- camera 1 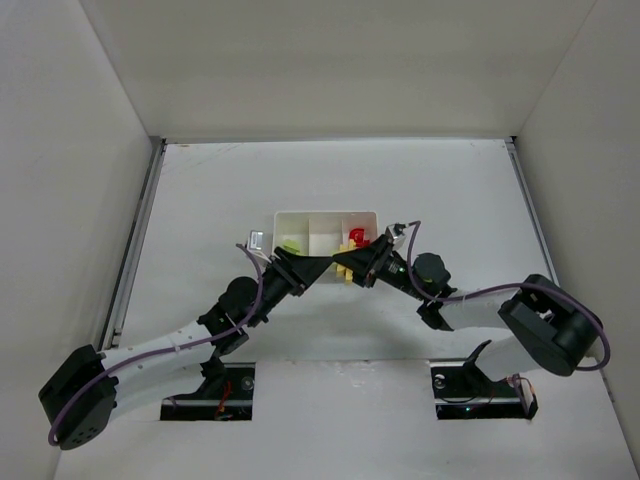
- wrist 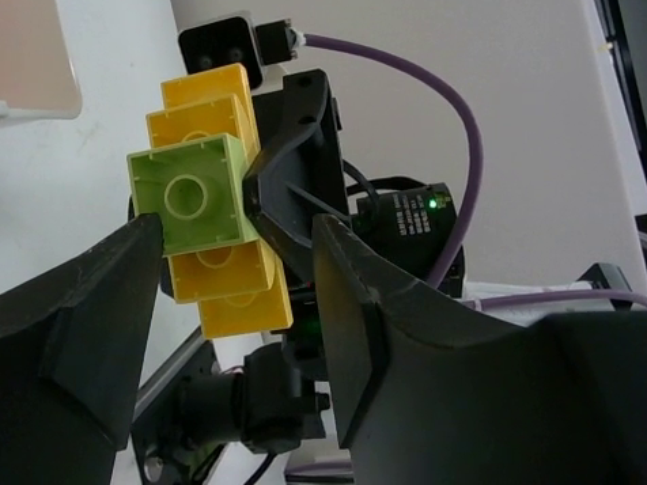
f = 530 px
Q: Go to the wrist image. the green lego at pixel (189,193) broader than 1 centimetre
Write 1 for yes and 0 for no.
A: 1
